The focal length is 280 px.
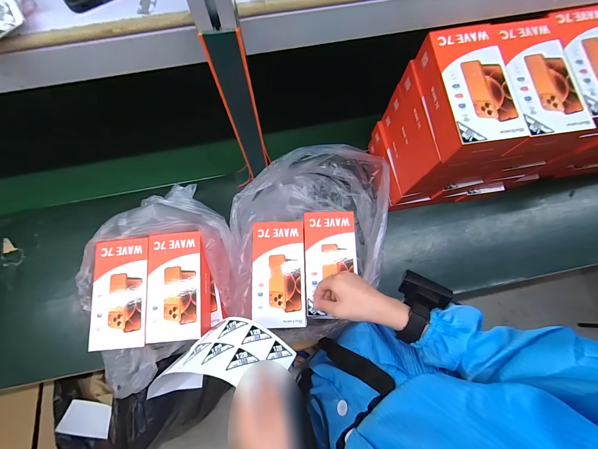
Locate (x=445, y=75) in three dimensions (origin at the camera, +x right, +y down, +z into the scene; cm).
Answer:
(20.3, -20.7, 39.1)

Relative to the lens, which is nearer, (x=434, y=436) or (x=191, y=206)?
(x=434, y=436)

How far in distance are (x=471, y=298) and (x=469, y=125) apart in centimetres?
138.1

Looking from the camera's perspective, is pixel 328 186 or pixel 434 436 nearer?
pixel 434 436

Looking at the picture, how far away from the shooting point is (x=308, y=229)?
1.672 feet

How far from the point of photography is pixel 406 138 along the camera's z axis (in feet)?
1.726

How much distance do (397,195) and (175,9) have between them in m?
0.519

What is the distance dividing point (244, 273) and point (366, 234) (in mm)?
306

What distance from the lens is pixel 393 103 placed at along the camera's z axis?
1.844 feet

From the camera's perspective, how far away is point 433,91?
0.420 meters

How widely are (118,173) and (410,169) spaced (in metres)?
0.822

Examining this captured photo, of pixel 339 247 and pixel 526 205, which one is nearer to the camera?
pixel 339 247

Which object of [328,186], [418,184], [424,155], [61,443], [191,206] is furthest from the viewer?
[61,443]

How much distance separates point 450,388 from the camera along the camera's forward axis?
0.257m

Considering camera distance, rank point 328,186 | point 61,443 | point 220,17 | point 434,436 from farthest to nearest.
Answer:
point 61,443, point 328,186, point 220,17, point 434,436

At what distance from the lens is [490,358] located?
13.95 inches

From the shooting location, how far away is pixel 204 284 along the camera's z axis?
49.9 cm

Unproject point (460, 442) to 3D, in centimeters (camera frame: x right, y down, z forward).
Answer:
(13.1, 17.6, 22.8)

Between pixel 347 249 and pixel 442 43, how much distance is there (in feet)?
1.124

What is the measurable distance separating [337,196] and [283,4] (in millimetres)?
436

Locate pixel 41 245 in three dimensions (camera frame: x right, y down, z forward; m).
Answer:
(-0.608, 0.050, 0.665)

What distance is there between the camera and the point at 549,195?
29.21 inches

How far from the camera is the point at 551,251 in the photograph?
0.812m
